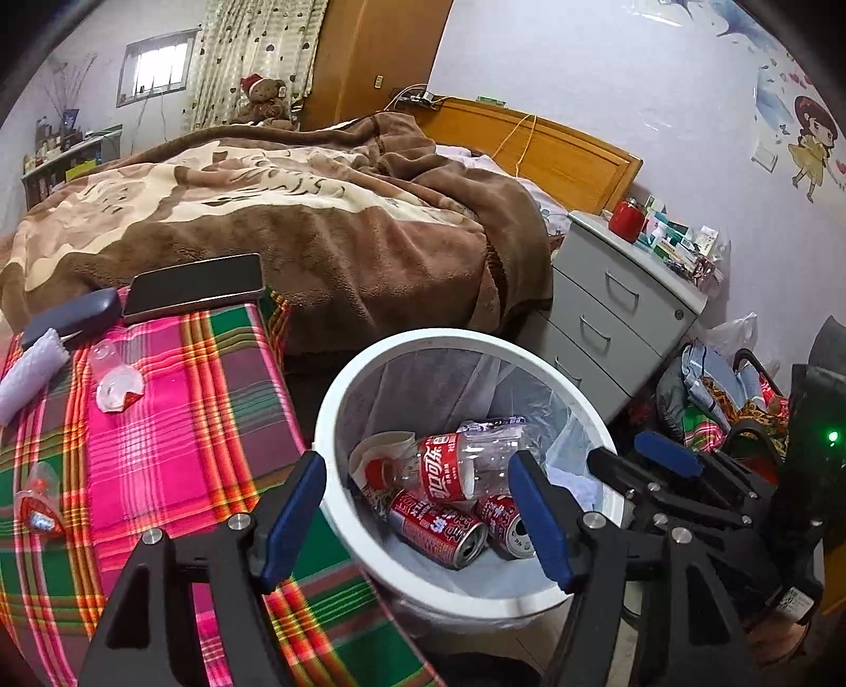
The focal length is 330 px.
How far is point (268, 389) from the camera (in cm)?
21.4
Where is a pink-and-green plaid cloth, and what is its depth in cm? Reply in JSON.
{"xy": [210, 435], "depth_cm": 17.6}
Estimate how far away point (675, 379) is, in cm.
45.9
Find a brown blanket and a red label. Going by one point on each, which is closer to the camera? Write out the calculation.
Brown blanket: pixel (377, 234), depth ≈ 55.7 cm
Red label: pixel (439, 452), depth ≈ 25.2 cm
Comparison: 25.2 < 55.7
Closer to the camera: red label
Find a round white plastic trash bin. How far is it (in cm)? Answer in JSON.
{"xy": [459, 609], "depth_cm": 13.3}
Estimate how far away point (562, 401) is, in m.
0.28
